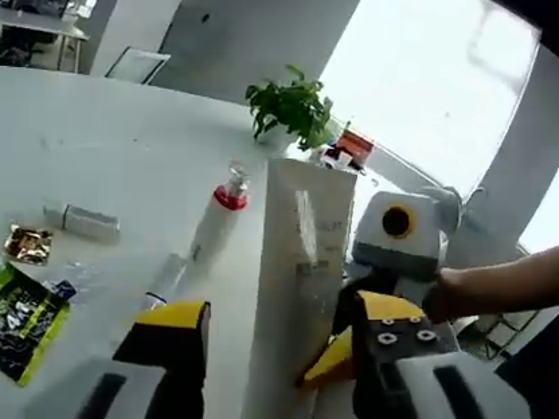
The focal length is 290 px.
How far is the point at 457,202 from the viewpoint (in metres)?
0.20

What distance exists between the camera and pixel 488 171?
1.92 m

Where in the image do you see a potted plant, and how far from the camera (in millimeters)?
(288, 109), 1032 millimeters

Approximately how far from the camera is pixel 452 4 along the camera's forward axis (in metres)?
1.75

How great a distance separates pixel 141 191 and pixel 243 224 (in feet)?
0.70

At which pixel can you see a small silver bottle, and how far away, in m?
[82, 220], 0.317 m

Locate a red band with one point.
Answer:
(230, 202)

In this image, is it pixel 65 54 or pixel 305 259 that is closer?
pixel 305 259

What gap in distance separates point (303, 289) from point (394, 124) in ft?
8.35

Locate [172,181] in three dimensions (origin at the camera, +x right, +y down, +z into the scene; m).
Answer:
(-0.225, -0.054, 0.567)

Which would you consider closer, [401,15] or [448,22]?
[448,22]

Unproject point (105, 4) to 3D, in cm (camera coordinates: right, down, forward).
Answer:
(-173.0, -196.0, 185.4)

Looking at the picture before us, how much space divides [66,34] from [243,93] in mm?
1938

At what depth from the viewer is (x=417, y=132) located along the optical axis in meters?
2.24

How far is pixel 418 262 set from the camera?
19.7 centimetres

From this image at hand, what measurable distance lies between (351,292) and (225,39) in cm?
333.7

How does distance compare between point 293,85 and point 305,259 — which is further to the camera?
point 293,85

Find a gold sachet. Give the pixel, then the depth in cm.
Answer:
(31, 242), 25.8 cm

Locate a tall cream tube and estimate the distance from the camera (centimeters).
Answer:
(296, 290), 12.7 centimeters

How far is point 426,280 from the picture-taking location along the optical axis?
197mm

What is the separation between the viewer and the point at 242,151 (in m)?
0.95

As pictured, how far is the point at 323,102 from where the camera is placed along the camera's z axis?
1.16m
